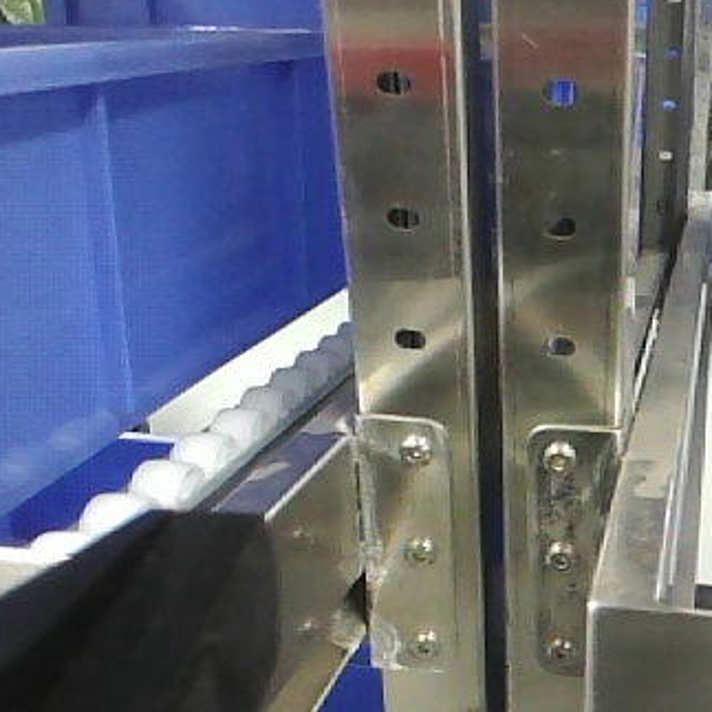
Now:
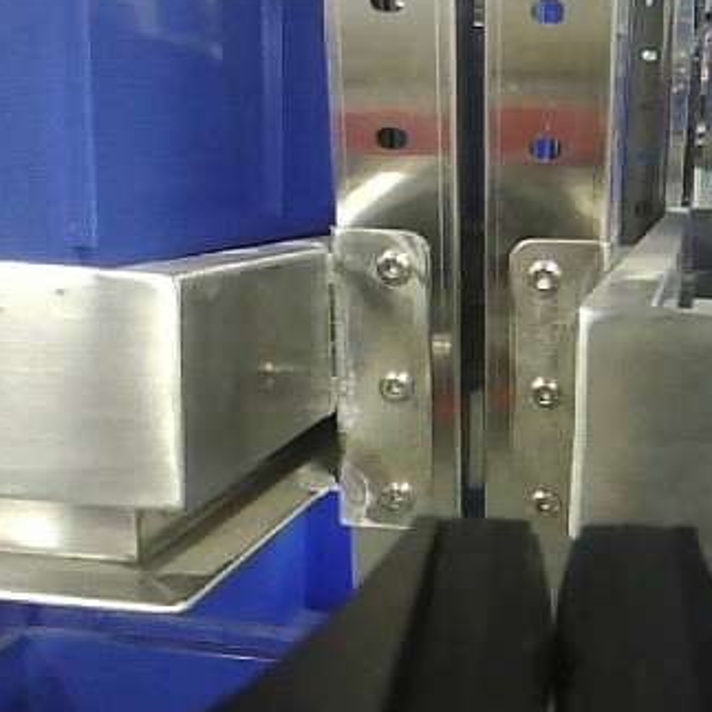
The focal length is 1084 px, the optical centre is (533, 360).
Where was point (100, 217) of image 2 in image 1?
[133, 372]
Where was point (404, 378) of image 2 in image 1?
[428, 544]
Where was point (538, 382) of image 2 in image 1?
[556, 548]
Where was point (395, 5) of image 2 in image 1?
[411, 218]
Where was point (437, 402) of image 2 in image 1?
[458, 563]
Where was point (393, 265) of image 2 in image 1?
[415, 450]
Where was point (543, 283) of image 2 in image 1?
[558, 465]
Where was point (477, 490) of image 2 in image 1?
[497, 637]
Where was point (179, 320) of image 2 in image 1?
hidden
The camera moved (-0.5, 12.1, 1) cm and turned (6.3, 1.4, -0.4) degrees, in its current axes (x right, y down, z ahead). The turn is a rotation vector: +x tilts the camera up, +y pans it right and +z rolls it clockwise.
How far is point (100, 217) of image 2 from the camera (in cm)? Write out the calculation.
In image 1: (133, 372)
Lens distortion: small
Without the rotation = (133, 372) rotated by (-6.3, -1.4, 0.4) degrees = (99, 490)
Parallax in y = 490 - 217 = 273 px
Pixels from centre = 490 - 360 = 130 px
Depth = (focal length * move down - pixels from centre * move ahead) / parallax = (1084 * 12.1 - 130 * 1) / 273 = (13116.4 - 130) / 273 = 12986.4 / 273 = 47.6 cm
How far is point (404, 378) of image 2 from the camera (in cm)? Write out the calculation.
In image 1: (428, 544)
Lens distortion: small
Without the rotation = (428, 544) rotated by (-6.3, -1.4, 0.4) degrees = (396, 669)
Parallax in y = 669 - 378 = 291 px
Pixels from centre = 669 - 360 = 309 px
Depth = (focal length * move down - pixels from centre * move ahead) / parallax = (1084 * 12.1 - 309 * 1) / 291 = (13116.4 - 309) / 291 = 12807.4 / 291 = 44.0 cm
